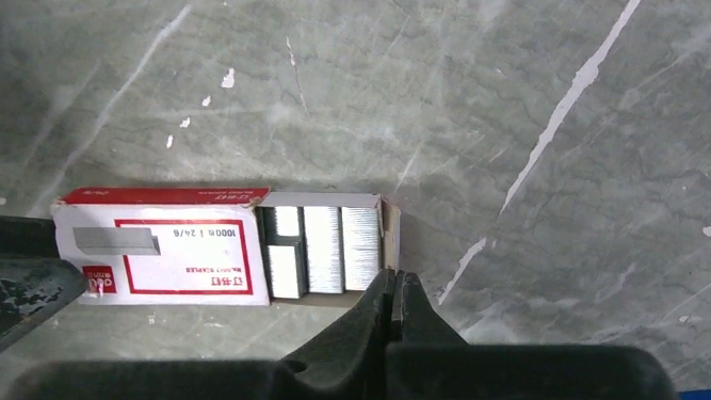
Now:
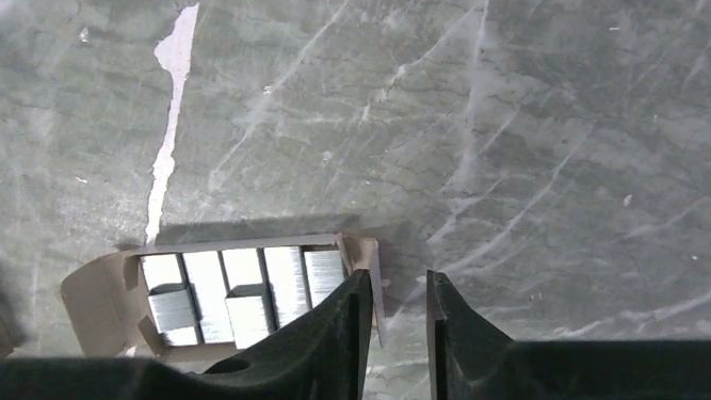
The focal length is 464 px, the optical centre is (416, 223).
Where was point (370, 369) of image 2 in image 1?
[685, 318]
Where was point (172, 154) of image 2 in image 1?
[599, 64]
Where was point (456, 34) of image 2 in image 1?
out of view
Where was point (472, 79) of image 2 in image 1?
out of view
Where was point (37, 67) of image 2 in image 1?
out of view
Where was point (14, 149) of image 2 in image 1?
[451, 29]
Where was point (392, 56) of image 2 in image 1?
out of view
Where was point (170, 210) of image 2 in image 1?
[571, 120]
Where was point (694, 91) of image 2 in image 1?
out of view
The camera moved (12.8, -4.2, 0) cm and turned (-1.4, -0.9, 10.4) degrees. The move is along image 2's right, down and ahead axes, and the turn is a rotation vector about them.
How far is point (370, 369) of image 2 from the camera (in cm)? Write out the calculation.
Same point in image 1: (685, 318)
Lens distortion: small
Without the rotation = (685, 318) rotated by (1.4, 0.9, -10.4) degrees = (706, 256)
Shift in x = 706 - 370 = 336 px
Pixels from centre = 706 - 416 = 290 px
Depth = (focal length * move right - pixels from centre * move ahead) / shift = (464 * 12.8 - 290 * 0) / 336 = (5939.2 - 0) / 336 = 5939.2 / 336 = 17.7 cm
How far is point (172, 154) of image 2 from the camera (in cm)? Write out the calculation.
Same point in image 1: (599, 64)
Lens distortion: small
Without the rotation = (599, 64) rotated by (1.4, 0.9, -10.4) degrees = (576, 19)
Shift in x = 576 - 172 = 404 px
Pixels from centre = 576 - 416 = 160 px
Depth = (focal length * move right - pixels from centre * move ahead) / shift = (464 * 12.8 - 160 * 0) / 404 = (5939.2 - 0) / 404 = 5939.2 / 404 = 14.7 cm
